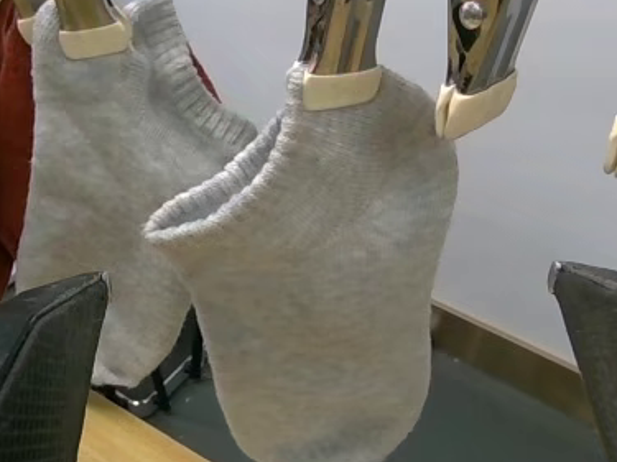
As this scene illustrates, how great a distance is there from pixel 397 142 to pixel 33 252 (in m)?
0.166

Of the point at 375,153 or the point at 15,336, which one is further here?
the point at 375,153

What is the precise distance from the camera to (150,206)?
0.778 ft

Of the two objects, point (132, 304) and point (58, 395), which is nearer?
point (58, 395)

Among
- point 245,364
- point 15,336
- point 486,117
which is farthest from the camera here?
point 245,364

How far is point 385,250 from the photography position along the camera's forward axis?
188 mm

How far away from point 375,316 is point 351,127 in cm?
6.5

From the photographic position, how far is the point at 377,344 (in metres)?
0.210

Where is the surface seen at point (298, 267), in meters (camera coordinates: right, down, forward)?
(-0.003, 0.010, 0.184)

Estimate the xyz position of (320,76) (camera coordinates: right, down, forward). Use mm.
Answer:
(3, -37, 155)

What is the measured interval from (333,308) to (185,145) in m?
0.087

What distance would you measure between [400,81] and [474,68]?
0.106 ft

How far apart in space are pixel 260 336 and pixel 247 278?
0.081 feet

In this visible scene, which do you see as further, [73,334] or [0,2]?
[0,2]

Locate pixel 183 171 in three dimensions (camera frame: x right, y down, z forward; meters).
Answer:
(-0.046, -0.022, 0.234)

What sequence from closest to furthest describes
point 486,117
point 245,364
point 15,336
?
point 15,336 → point 486,117 → point 245,364

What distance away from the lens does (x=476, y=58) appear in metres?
0.135

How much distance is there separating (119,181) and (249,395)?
9.1 centimetres

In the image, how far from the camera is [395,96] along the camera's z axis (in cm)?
16.8

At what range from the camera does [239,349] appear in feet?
0.666

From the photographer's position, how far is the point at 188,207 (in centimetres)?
17.3

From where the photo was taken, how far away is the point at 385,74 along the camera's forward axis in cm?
16.5

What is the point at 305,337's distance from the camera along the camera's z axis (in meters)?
0.202
